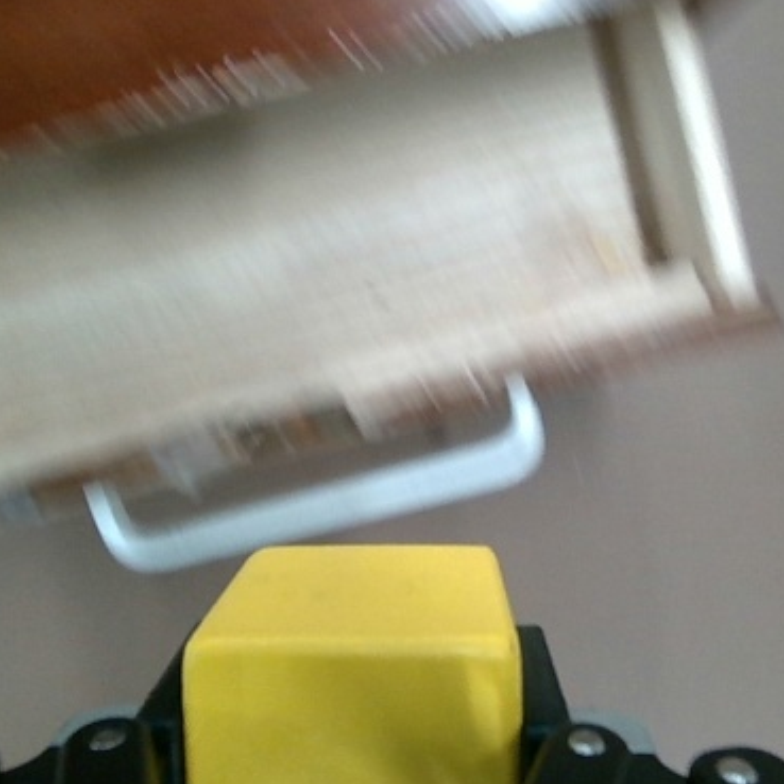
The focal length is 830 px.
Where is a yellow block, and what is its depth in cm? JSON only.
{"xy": [353, 674], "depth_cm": 12.3}
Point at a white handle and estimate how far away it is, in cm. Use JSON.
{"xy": [491, 464], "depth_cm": 31.8}
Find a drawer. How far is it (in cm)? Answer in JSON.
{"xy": [330, 262], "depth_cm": 33.0}
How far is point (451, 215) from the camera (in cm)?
32.9
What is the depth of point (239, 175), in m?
0.328
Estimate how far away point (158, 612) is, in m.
0.463
